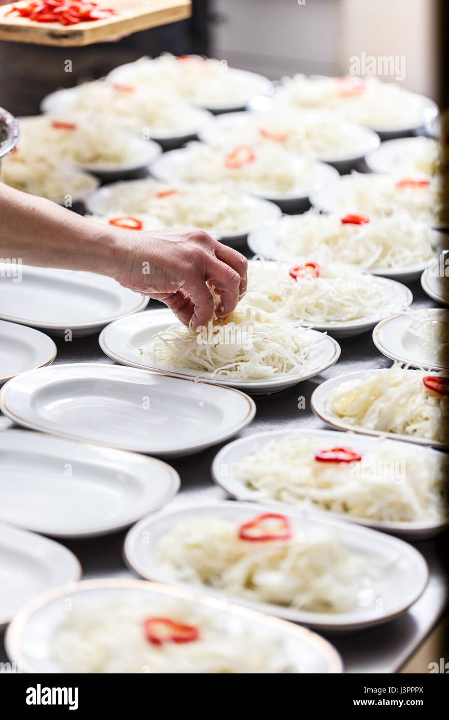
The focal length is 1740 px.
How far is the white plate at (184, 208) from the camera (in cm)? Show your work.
Edge pixels: (97, 190), (271, 220)
Real size ≈ 22.1 cm
Size in the image = √((271 - 97)² + (220 - 190)²) = 177 px
Depth = focal length × real size / size in the image = 1740 × 22.1 / 177 = 217.3 cm
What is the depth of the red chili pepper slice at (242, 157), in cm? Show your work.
Edge pixels: (224, 164), (254, 150)
Real size ≈ 4.4 cm
Size in the image = √((254 - 224)² + (164 - 150)²) = 33 px
Depth = focal length × real size / size in the image = 1740 × 4.4 / 33 = 232.0 cm
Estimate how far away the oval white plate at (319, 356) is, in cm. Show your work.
Edge pixels: (99, 335), (330, 367)
Real size ≈ 24.2 cm
Size in the image = √((330 - 99)² + (367 - 335)²) = 233 px
Depth = focal length × real size / size in the image = 1740 × 24.2 / 233 = 180.7 cm
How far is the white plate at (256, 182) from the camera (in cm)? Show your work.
Edge pixels: (151, 166), (338, 175)
Real size ≈ 24.9 cm
Size in the image = √((338 - 151)² + (175 - 166)²) = 187 px
Depth = focal length × real size / size in the image = 1740 × 24.9 / 187 = 231.7 cm
